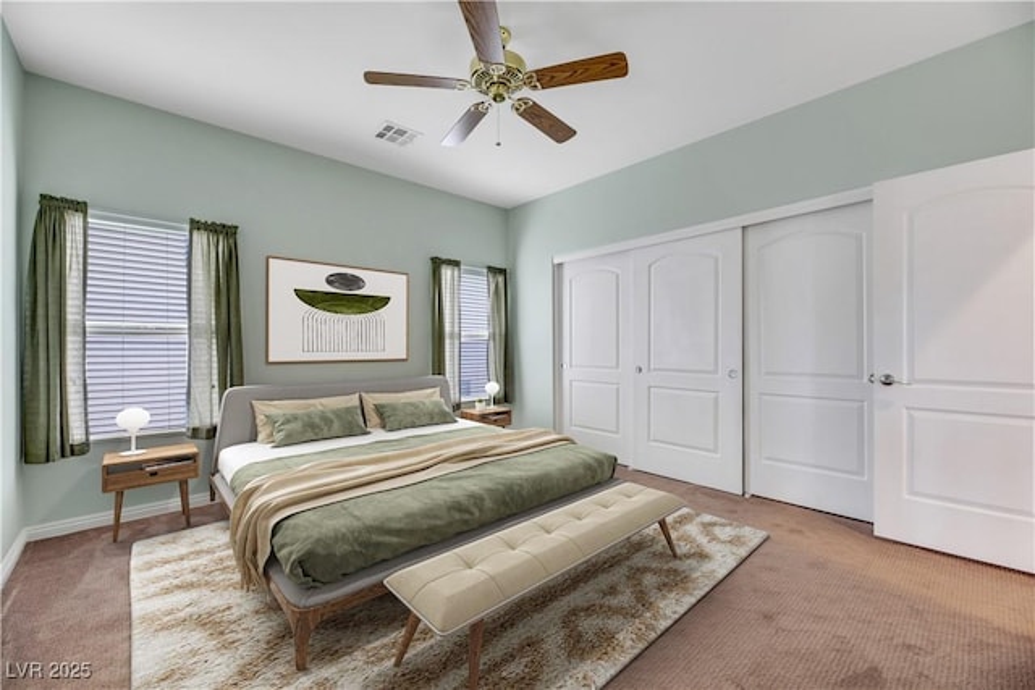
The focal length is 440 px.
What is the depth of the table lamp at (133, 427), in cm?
291.7
